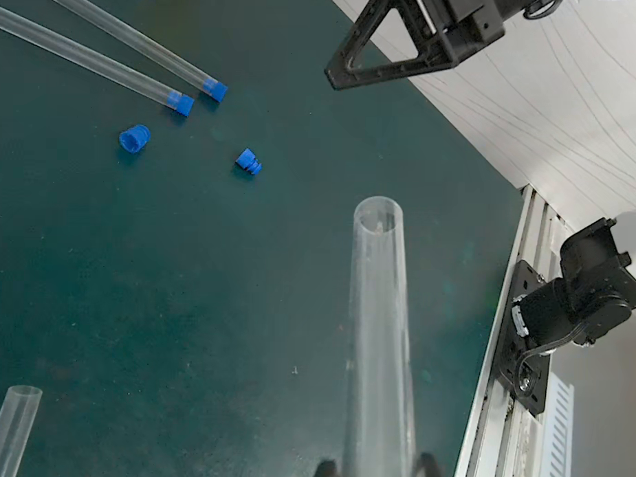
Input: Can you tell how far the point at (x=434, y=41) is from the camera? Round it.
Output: 26 centimetres
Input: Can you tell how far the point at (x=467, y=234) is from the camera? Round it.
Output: 58 centimetres
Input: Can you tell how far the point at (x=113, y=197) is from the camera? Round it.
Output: 35 centimetres
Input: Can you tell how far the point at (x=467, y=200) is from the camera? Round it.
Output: 62 centimetres
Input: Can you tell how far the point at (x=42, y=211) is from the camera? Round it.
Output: 32 centimetres
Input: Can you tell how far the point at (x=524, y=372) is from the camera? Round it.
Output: 48 centimetres
